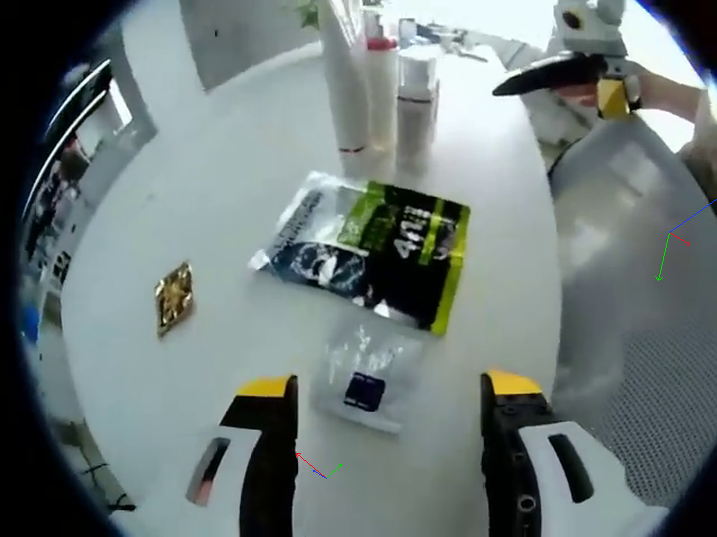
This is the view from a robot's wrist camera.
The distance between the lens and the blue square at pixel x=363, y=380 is 0.14 metres.
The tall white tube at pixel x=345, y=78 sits 0.13 metres from the camera.
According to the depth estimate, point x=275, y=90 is 0.39 metres from the camera.
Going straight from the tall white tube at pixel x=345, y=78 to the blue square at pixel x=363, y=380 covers 0.21 metres.
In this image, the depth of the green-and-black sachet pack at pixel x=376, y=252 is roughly 0.17 metres.
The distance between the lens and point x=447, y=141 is 0.25 metres.
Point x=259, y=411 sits 0.07 metres from the camera.
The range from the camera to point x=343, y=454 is 0.12 metres.
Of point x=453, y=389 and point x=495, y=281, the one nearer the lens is point x=453, y=389.
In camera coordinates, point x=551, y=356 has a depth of 0.14 metres.
